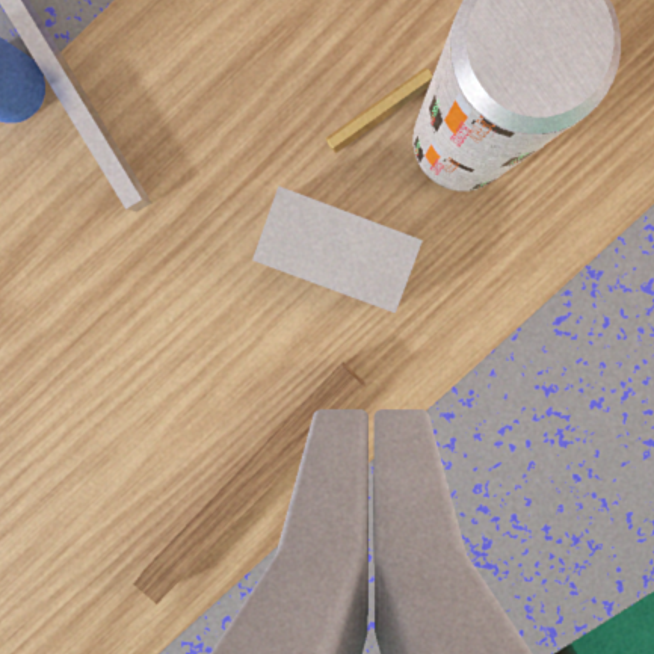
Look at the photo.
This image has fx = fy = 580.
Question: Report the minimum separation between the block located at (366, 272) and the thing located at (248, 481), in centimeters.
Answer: 4

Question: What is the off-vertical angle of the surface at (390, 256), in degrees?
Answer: 90

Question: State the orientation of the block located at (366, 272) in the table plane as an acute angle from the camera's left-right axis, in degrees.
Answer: 20

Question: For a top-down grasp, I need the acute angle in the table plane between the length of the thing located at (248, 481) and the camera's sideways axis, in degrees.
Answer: 47

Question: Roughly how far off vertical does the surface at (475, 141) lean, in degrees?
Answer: 0

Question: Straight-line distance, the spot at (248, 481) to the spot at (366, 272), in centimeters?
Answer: 13

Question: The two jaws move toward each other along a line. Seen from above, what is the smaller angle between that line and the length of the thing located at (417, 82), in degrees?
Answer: 35

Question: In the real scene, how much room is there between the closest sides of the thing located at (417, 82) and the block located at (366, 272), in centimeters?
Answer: 3

